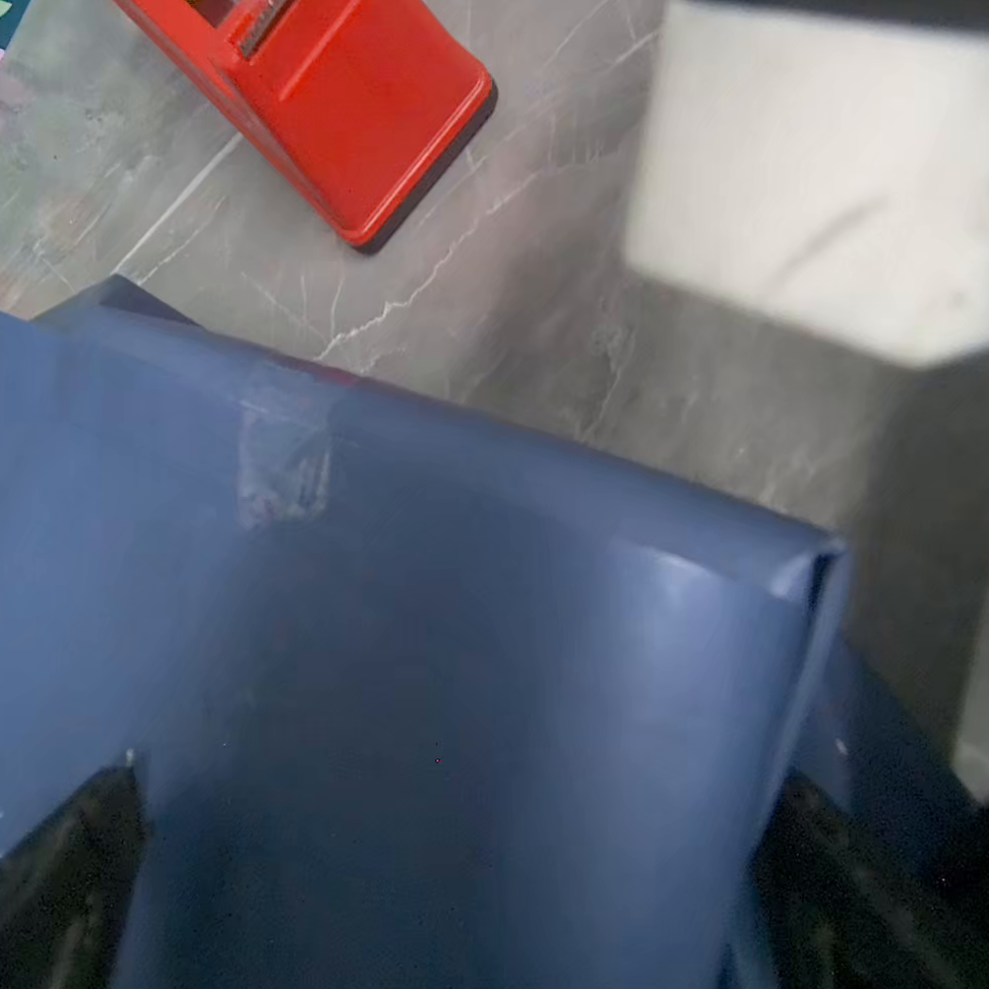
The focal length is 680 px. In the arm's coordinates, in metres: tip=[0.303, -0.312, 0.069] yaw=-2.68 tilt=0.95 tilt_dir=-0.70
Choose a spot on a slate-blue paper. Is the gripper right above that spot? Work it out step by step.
Slate-blue paper: pixel (508, 615)
Spot straight below the gripper: (448, 814)
Gap right in the picture ≈ 0.022 m
Gap up in the picture ≈ 0.022 m
Picture right, in the arm's axes = (cos(yaw), sin(yaw)) = (cos(-2.68), sin(-2.68)) = (-0.895, -0.445)
Picture up, in the arm's axes = (-sin(yaw), cos(yaw)) = (0.445, -0.895)
Move = gap right × picture right + gap up × picture up = 0.022 × (-0.895, -0.445) + 0.022 × (0.445, -0.895) = (-0.010, -0.029) m
Target = tip + move = (0.303, -0.312) + (-0.010, -0.029) = (0.293, -0.341) m
Length of the move = √((-0.010)² + (-0.029)²) = 0.031 m
Lined up (within 0.02 m)? 0.031 ≥ 0.02, so no
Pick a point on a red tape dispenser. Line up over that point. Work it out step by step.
Red tape dispenser: pixel (299, 5)
Spot straight below the gripper: (448, 814)
Gap right in the picture ≈ -0.032 m
Gap up in the picture ≈ 0.156 m
Picture right, in the arm's axes = (cos(yaw), sin(yaw)) = (cos(-2.68), sin(-2.68)) = (-0.895, -0.445)
Picture up, in the arm's axes = (-sin(yaw), cos(yaw)) = (0.445, -0.895)
Move = gap right × picture right + gap up × picture up = -0.032 × (-0.895, -0.445) + 0.156 × (0.445, -0.895) = (0.098, -0.125) m
Target = tip + move = (0.303, -0.312) + (0.098, -0.125) = (0.401, -0.437) m
Length of the move = √(0.098² + (-0.125)²) = 0.159 m
Lined up to begin with (within 0.02 m)? 0.159 ≥ 0.02, so no
